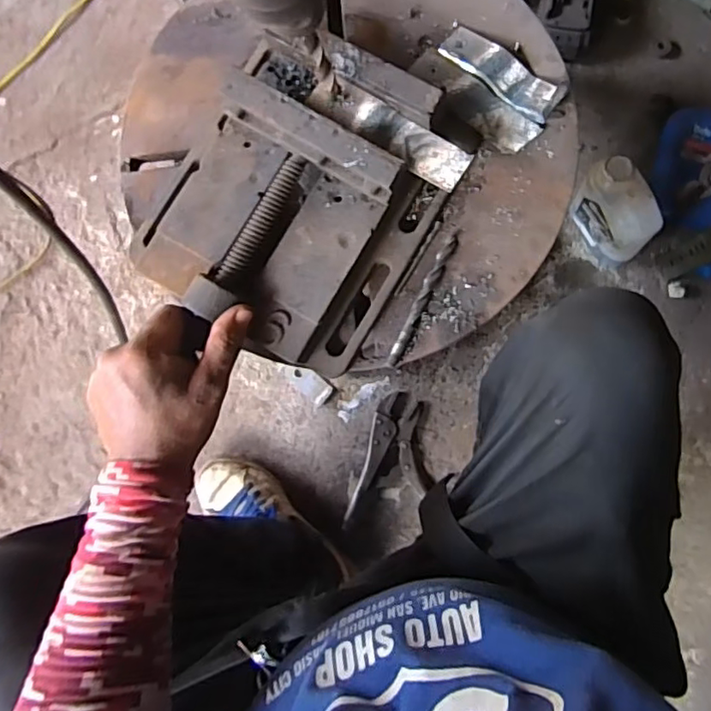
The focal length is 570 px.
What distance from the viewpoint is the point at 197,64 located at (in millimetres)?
518

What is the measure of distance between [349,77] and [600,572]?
41.6 centimetres

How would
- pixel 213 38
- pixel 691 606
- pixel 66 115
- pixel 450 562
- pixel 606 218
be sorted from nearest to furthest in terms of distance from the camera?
pixel 450 562 < pixel 213 38 < pixel 606 218 < pixel 691 606 < pixel 66 115

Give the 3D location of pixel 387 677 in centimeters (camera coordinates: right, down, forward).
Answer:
(2.3, 18.4, 36.0)

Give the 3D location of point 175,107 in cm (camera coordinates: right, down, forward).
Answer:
(-15.5, -22.1, 51.8)

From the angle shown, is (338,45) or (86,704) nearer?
(86,704)

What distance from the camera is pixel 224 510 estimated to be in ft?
2.849

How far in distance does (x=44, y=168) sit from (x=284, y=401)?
555mm

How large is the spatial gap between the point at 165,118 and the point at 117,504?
32.1 cm

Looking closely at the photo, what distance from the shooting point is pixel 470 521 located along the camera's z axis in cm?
46.1

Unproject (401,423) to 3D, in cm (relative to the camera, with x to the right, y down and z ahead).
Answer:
(7.4, 9.7, 86.6)

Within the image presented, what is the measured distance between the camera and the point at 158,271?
47.6cm

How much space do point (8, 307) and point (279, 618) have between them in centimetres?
75.8

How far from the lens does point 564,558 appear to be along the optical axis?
434mm

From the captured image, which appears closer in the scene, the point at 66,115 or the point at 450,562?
the point at 450,562

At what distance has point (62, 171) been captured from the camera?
1005 mm

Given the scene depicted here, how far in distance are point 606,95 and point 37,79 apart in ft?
3.087

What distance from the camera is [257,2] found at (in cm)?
28.7

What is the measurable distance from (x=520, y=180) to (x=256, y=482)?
1.921ft

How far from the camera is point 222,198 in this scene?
0.462 m

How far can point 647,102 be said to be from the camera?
2.655 ft

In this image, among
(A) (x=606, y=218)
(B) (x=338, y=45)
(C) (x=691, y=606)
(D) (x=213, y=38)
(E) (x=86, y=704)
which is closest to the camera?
(E) (x=86, y=704)

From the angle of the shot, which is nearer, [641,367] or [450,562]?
[641,367]
